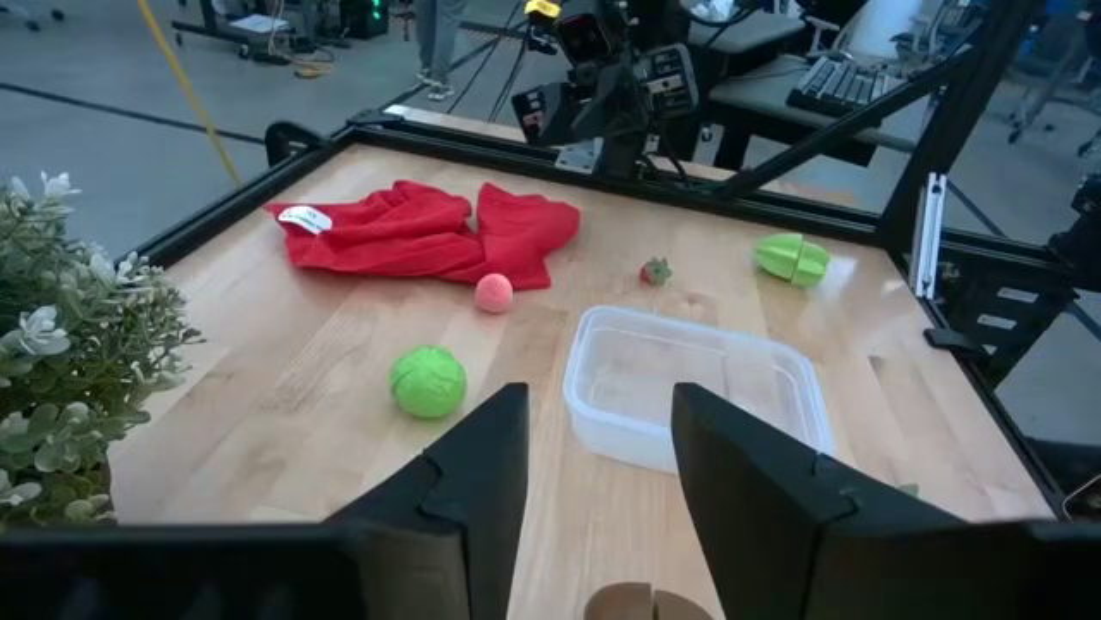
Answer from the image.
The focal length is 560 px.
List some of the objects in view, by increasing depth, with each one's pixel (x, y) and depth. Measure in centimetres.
1. potted plant: [86, 340], 19.0 cm
2. green ball: [425, 381], 37.0 cm
3. clear plastic container: [625, 365], 45.9 cm
4. pink ball: [494, 291], 48.6 cm
5. red cloth: [410, 228], 53.8 cm
6. strawberry: [654, 272], 56.3 cm
7. computer keyboard: [838, 88], 98.3 cm

